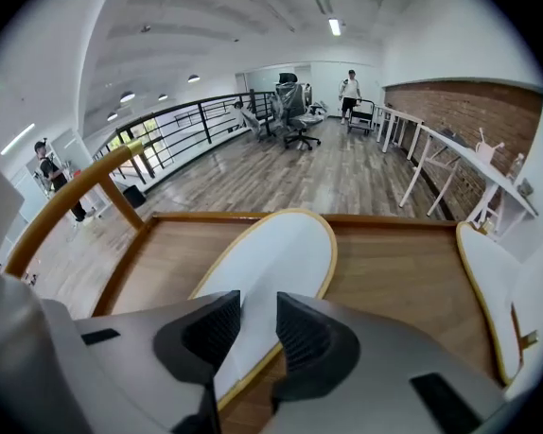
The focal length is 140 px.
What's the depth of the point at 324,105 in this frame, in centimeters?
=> 407.6
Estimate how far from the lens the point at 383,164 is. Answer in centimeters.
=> 178.4
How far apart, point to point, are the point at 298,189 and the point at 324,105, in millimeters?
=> 4690
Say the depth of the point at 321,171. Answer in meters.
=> 1.649
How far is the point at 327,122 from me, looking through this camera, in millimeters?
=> 3937
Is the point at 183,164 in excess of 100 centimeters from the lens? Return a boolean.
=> True
